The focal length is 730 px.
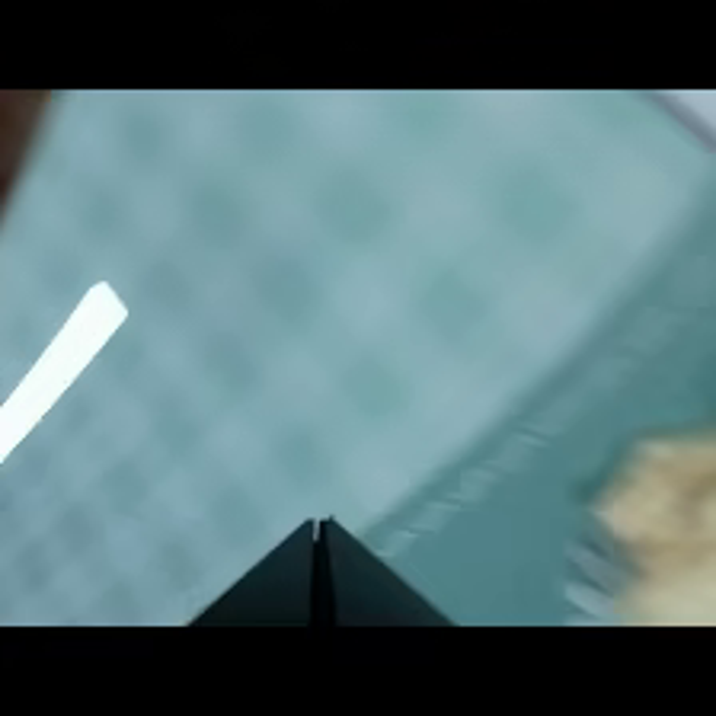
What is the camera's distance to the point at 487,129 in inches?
17.97

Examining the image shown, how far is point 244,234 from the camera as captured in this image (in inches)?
21.26

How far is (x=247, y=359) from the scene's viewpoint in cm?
54.4

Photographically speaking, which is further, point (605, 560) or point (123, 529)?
point (123, 529)

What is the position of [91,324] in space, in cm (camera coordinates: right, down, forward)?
(-18.8, -6.3, 62.8)

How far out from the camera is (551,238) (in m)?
0.436

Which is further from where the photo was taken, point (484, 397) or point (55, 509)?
point (55, 509)

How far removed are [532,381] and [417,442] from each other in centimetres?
8.4

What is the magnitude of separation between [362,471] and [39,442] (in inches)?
12.81

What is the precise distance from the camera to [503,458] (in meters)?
0.452

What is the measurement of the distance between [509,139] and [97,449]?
0.408 metres

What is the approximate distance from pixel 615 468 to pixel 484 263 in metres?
0.144

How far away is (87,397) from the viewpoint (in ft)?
2.070

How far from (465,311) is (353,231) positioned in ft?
0.312

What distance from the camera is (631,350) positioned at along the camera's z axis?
415 mm

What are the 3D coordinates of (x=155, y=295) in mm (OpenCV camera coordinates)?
(-124, -82, 583)

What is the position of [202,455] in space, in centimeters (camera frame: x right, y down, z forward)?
(-8.4, 4.5, 57.1)

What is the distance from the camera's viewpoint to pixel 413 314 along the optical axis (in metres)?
0.475

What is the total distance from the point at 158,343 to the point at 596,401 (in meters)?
0.333

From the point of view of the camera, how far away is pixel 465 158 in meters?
0.461

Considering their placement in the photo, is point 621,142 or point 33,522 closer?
point 621,142
